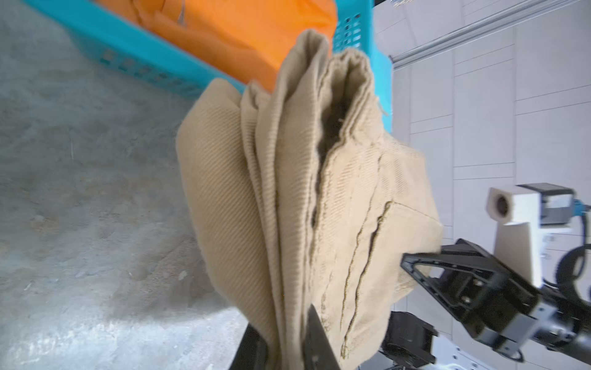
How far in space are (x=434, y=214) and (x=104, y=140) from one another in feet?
1.101

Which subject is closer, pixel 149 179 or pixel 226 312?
pixel 149 179

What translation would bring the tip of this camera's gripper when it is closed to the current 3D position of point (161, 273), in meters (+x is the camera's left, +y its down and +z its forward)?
(0.124, 0.027, 0.102)

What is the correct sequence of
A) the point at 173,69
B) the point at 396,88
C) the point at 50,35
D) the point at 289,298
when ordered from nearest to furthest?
the point at 289,298 → the point at 173,69 → the point at 50,35 → the point at 396,88

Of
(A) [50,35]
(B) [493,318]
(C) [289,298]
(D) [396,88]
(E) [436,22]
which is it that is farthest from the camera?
(D) [396,88]

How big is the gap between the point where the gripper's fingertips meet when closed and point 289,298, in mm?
34

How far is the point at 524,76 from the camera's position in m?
0.584

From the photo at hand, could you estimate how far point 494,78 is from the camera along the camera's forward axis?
2.044ft

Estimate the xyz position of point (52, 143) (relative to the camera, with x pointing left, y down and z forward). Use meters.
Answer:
(0.171, -0.030, 0.147)

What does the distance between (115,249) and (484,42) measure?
99.7cm

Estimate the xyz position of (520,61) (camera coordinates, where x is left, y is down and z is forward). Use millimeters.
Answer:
(-656, -336, 589)

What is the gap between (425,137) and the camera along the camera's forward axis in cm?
72.7

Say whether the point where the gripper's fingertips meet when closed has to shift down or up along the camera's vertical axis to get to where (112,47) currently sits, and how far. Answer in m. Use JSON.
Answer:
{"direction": "up", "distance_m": 0.110}

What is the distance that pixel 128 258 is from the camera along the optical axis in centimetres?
17.9

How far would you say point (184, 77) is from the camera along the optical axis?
11.5cm

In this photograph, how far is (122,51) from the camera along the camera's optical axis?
9.5 centimetres

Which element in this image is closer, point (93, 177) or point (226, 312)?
point (93, 177)

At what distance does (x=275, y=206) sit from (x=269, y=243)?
0.012 metres

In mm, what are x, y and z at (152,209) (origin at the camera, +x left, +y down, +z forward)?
(129, 19, 192)

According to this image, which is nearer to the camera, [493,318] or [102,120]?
[102,120]

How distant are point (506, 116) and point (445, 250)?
63.5 cm

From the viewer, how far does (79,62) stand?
15.7cm

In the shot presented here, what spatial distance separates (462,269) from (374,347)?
12.6 cm

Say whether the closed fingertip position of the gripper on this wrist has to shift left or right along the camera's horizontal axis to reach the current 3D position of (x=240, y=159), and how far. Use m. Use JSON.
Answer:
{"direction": "left", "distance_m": 0.020}

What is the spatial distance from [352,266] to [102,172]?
0.733ft

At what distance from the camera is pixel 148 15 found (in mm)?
162

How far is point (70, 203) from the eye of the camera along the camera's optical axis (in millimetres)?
153
